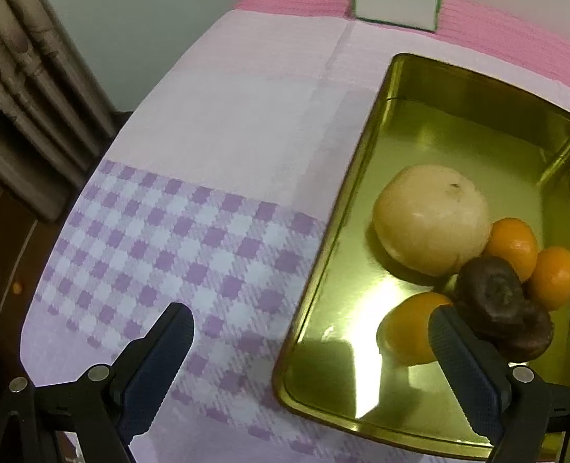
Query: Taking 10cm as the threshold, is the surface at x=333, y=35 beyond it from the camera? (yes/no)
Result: yes
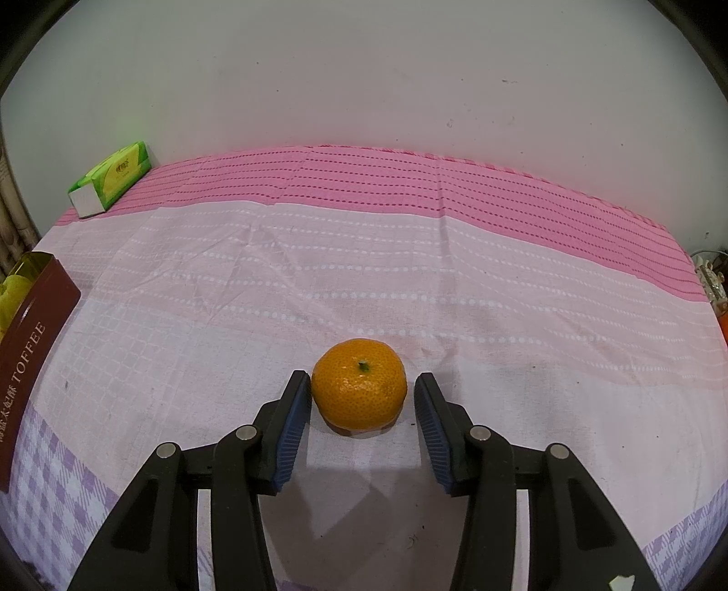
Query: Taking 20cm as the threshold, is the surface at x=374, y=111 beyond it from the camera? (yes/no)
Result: yes
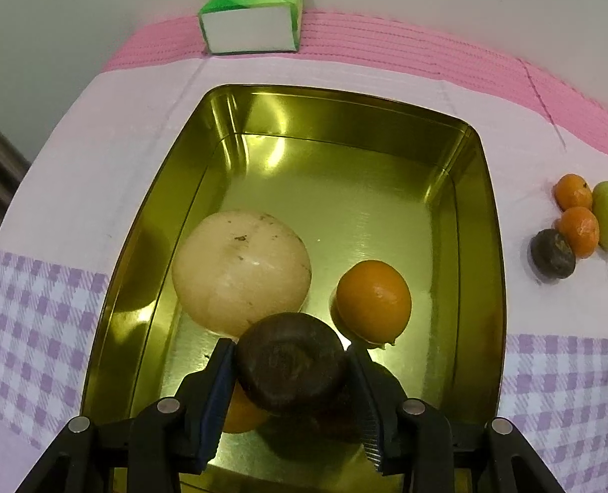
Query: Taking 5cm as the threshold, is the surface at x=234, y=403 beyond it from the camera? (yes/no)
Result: yes
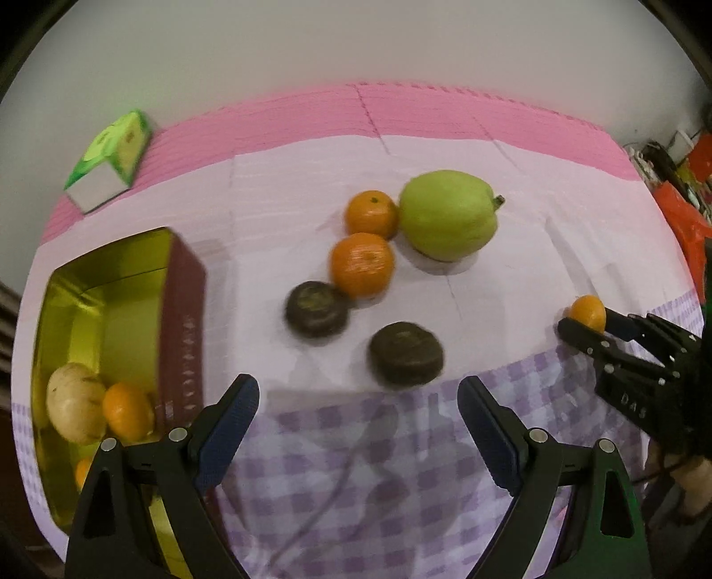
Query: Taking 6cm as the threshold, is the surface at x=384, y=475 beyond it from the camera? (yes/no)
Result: yes
